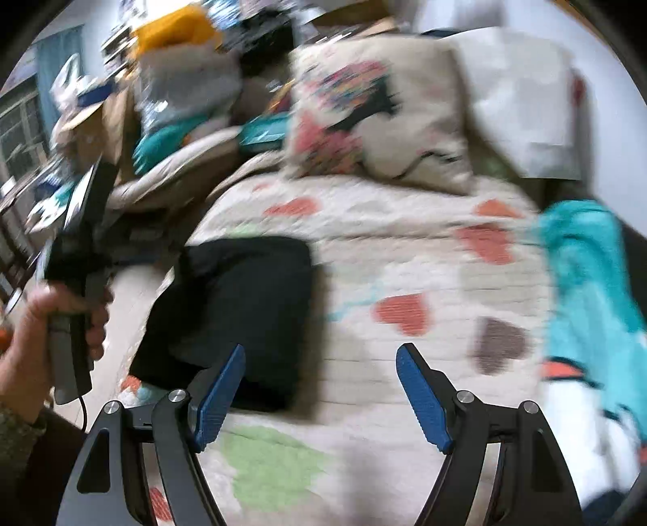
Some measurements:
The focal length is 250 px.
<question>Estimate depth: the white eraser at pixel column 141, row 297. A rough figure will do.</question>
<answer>not in the image</answer>
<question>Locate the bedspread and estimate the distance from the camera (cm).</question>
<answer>column 404, row 259, 30 cm</answer>
